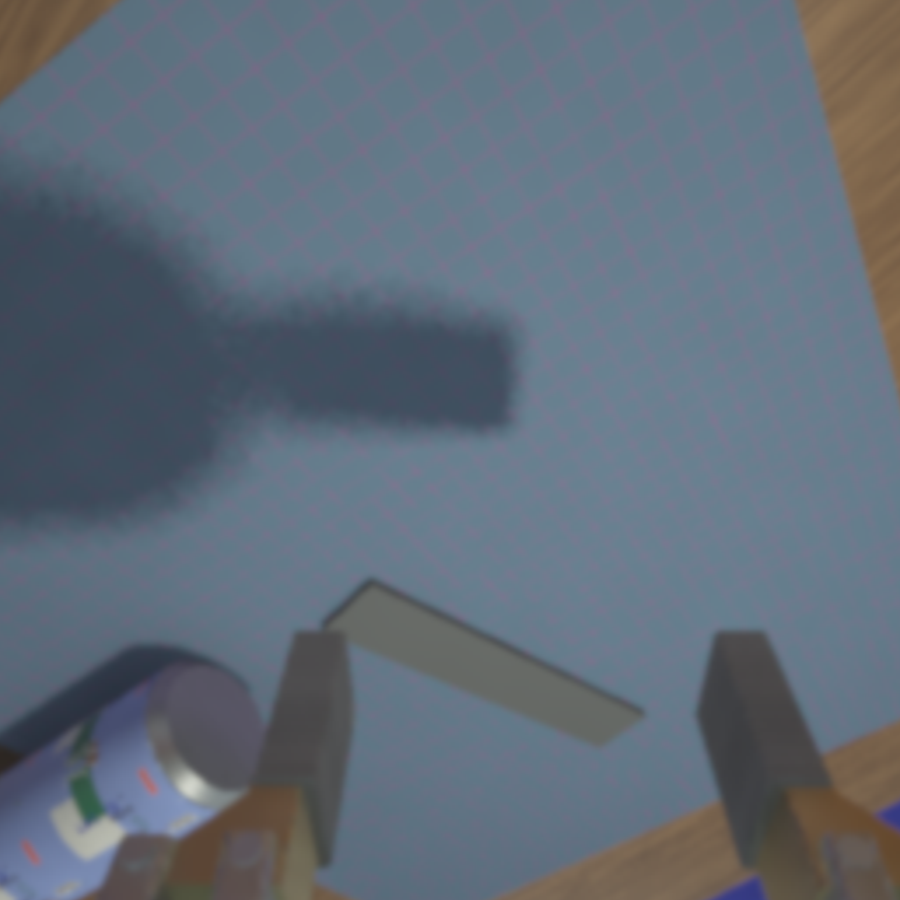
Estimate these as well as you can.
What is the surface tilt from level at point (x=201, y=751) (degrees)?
89°
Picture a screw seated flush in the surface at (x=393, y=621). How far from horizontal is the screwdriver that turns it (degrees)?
89°
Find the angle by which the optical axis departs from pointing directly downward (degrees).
38°
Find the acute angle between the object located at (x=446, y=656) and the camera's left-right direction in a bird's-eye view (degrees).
42°
